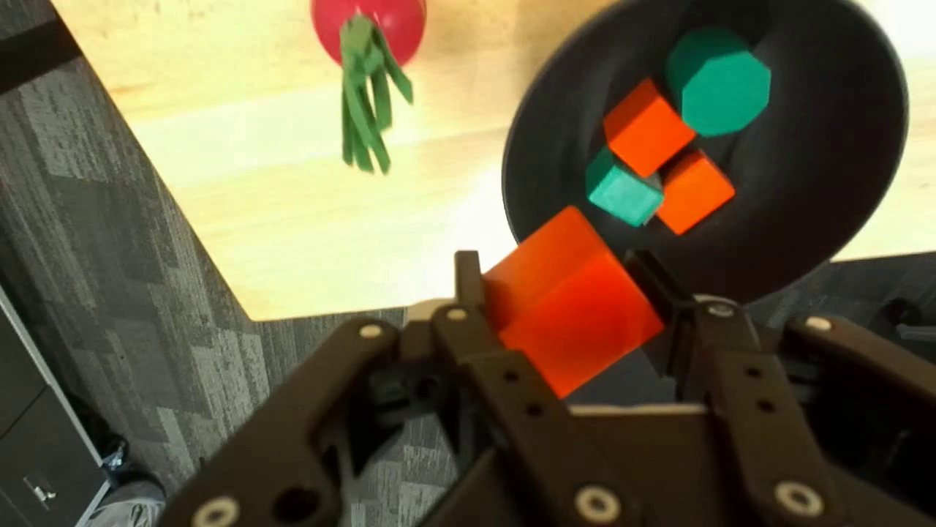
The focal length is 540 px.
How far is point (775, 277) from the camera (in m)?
0.275
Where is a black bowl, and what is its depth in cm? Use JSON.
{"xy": [819, 168], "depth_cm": 26.3}
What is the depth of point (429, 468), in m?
2.172
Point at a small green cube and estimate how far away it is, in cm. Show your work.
Pixel: (625, 193)
Endpoints: (587, 168), (657, 209)
Size in pixels = sqrt((657 - 587)^2 + (209 - 168)^2) = 81 px
True size: about 4.3 cm
Distance from the camera = focal length * true size / size in pixels = 540 * 4.3 / 81 = 28.7 cm
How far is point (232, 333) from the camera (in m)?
1.771
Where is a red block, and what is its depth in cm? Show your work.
Pixel: (585, 326)
Endpoints: (519, 246), (609, 366)
Size in pixels = sqrt((609 - 519)^2 + (366 - 246)^2) = 150 px
True size: about 4.3 cm
Distance from the camera = focal length * true size / size in pixels = 540 * 4.3 / 150 = 15.5 cm
